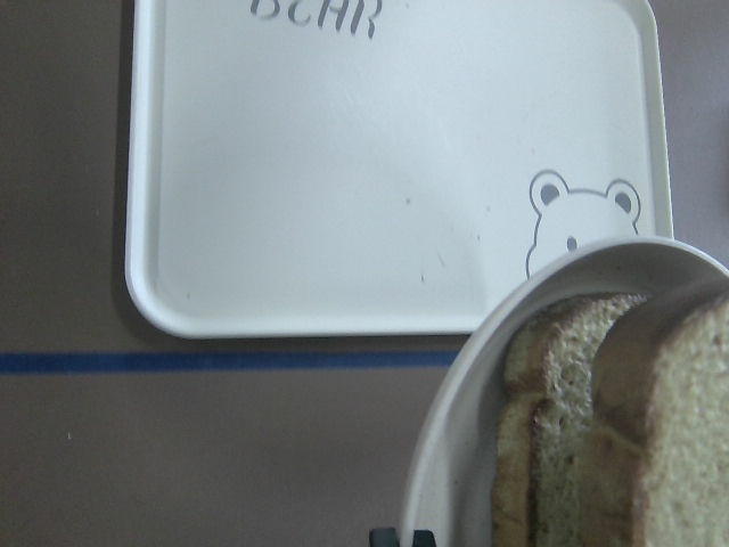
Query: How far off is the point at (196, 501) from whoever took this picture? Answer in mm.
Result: 276mm
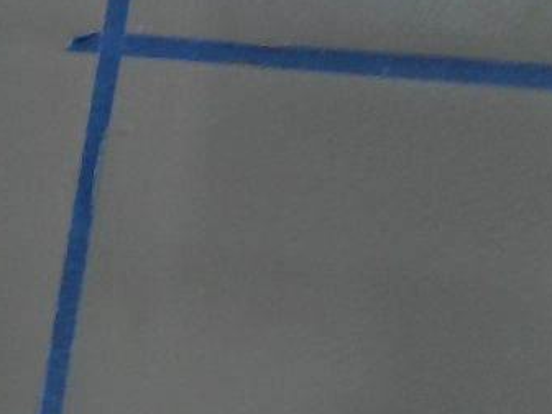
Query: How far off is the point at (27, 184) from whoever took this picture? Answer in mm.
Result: 313mm
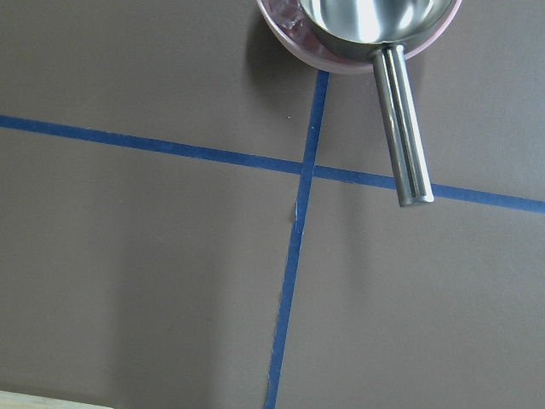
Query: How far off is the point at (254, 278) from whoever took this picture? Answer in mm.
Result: 336mm
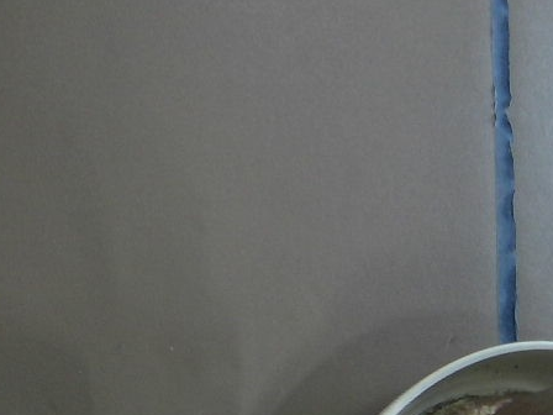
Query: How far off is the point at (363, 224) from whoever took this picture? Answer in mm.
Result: 229mm
